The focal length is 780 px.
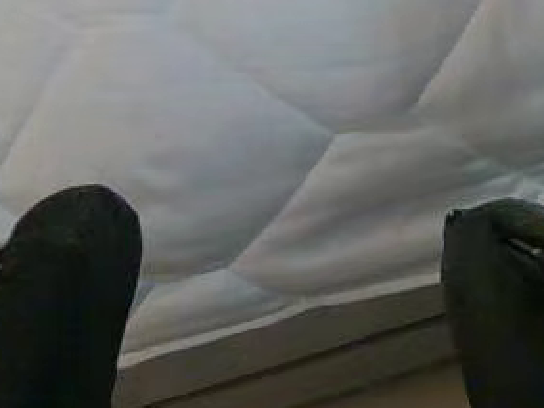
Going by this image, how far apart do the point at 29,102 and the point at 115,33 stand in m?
0.045

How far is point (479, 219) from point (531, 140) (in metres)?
0.253

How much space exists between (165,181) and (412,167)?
102mm

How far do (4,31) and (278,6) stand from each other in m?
0.115

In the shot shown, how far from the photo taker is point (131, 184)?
1.024 feet

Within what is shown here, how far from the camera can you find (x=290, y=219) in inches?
12.99

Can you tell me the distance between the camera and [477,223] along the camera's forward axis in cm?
9.4

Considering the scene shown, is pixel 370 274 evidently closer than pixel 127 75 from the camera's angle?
No

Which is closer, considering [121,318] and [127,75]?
[121,318]

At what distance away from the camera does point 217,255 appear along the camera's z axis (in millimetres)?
335

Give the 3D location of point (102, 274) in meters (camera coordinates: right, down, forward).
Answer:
(-0.019, 0.008, 0.086)

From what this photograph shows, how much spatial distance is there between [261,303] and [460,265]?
26.3cm

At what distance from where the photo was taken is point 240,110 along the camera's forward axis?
0.309 metres

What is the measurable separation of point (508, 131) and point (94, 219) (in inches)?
10.44

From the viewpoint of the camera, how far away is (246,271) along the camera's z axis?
34.3cm

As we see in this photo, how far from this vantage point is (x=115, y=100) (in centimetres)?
30.9

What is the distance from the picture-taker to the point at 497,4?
30.9 centimetres

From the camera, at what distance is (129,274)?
0.329 feet

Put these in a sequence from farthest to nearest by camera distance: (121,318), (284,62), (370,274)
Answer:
(370,274) > (284,62) > (121,318)

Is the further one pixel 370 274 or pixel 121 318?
pixel 370 274

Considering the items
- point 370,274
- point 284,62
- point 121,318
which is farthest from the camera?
point 370,274

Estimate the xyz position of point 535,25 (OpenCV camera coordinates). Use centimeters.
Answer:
(10.4, -7.0, 31.1)

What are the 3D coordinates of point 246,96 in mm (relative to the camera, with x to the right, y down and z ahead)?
(-11, -43, 309)
